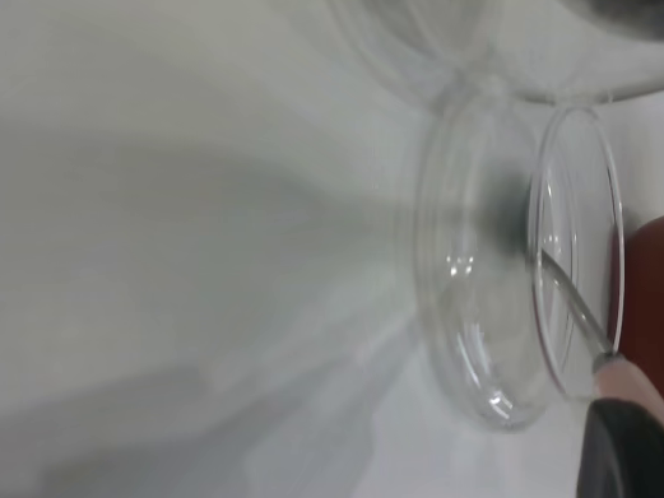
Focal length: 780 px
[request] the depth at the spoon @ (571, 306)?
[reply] approximately 0.255 m
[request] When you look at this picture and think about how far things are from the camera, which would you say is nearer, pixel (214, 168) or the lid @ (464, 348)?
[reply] pixel (214, 168)
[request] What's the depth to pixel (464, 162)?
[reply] approximately 0.193 m
